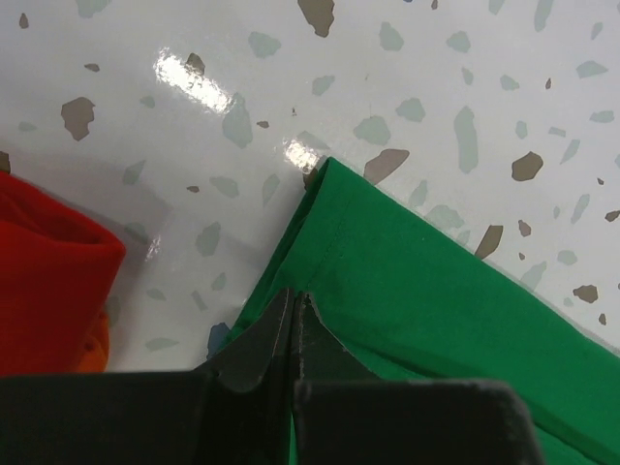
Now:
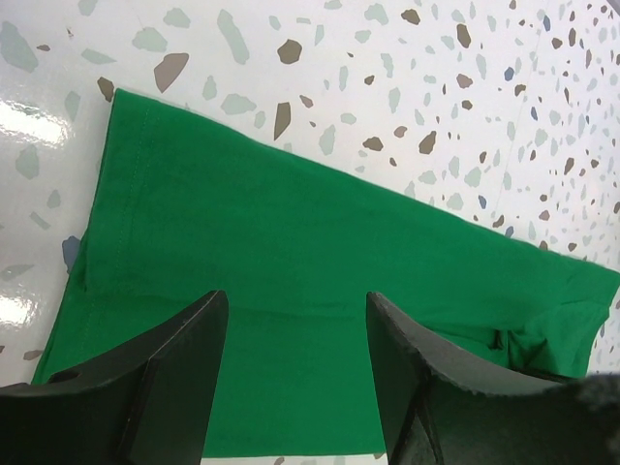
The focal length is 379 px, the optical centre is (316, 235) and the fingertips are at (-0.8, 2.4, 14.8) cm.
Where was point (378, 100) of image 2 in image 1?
[613, 242]
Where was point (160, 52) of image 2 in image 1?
[379, 146]
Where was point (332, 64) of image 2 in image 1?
[573, 189]
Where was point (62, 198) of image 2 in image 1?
[227, 282]
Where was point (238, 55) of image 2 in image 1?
[465, 162]
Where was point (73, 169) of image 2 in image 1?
[247, 254]
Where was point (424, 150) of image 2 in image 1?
out of view
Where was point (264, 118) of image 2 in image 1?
[468, 239]
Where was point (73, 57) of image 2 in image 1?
[287, 138]
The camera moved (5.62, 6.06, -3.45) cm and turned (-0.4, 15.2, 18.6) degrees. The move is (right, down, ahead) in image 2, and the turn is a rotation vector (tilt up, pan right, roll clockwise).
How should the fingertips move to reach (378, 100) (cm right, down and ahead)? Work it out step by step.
Match in image 1: (613, 242)
Lens distortion: small
Without the rotation = (613, 242) rotated by (0.4, -15.2, -18.6) degrees = (466, 172)
Disparity in x = 466 − 378 = 88 px
Pixels from centre = 466 − 316 = 150 px
Depth = (focal length × move right − pixels from centre × move ahead) ÷ disparity = (379 × 5.62 − 150 × (-3.45)) ÷ 88 = (2129.98 − (-517.5)) ÷ 88 = 2647.48 ÷ 88 = 30.1 cm
Right of the camera = (x − centre x) × depth ÷ focal length = (378 − 316) × 30.1 ÷ 379 = 4.9 cm
Down from the camera = (y − centre y) × depth ÷ focal length = (100 − 235) × 30.1 ÷ 379 = -10.7 cm
From the fingertips = (right, down, depth) − fingertips = (4.9, -10.7, 30.1) − (-0.8, 2.4, 14.8) = (5.7, -13.1, 15.3) cm
Would the fingertips close on that exact spot? no
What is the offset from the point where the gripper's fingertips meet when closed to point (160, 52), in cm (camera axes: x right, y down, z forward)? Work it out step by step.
Match in image 1: (379, 146)
Lens distortion: small
Without the rotation = (379, 146) rotated by (0.4, -15.2, -18.6) degrees = (247, 144)
Disparity in y = 144 − 52 = 92 px
Pixels from centre = 144 − 235 = -91 px
Depth = (focal length × move down − pixels from centre × move ahead) ÷ disparity = (379 × 6.06 − (-91) × (-3.45)) ÷ 92 = (2296.74 − 313.95) ÷ 92 = 1982.79 ÷ 92 = 21.6 cm
Right of the camera ≈ -9.0 cm
Down from the camera ≈ -10.6 cm
From the fingertips = (right, down, depth) − fingertips = (-9.0, -10.6, 21.6) − (-0.8, 2.4, 14.8) = (-8.2, -13.0, 6.8) cm
Would the fingertips close on that exact spot? no
